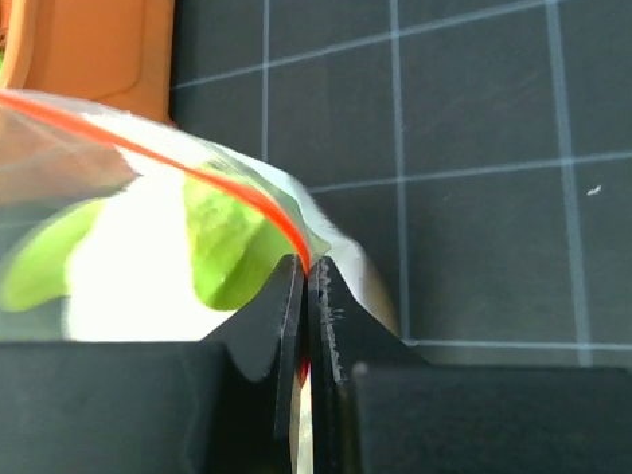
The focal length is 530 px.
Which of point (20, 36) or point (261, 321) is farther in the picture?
point (20, 36)

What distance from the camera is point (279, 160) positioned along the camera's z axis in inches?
15.86

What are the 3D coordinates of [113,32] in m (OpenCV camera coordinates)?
(-0.145, -0.146, 0.367)

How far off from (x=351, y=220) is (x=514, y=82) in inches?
5.53

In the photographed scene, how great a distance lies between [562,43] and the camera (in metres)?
0.32

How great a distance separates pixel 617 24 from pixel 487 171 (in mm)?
116

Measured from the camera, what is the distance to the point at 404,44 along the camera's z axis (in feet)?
1.21

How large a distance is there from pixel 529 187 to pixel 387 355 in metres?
0.27

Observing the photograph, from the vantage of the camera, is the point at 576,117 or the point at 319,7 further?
the point at 319,7

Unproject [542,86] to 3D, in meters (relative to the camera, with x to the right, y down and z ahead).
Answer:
(0.142, -0.094, 0.324)

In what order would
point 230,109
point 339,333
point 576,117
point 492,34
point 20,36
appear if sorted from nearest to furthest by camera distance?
1. point 339,333
2. point 20,36
3. point 576,117
4. point 492,34
5. point 230,109

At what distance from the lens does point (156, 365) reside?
0.04 m

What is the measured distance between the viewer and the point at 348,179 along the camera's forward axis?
376 mm

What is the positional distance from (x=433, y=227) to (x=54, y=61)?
26.3cm

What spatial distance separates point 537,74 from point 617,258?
122 millimetres

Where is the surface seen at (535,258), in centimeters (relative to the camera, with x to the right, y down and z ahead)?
(13.2, 1.3, 31.7)

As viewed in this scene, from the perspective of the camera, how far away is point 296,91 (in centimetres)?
40.3

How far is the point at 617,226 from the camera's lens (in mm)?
299

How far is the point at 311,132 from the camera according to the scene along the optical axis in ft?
1.29

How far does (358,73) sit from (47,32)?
207mm

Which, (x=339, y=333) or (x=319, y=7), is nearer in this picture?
(x=339, y=333)

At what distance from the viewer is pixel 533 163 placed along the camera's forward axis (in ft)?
1.06

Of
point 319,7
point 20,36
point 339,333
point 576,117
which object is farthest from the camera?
point 319,7
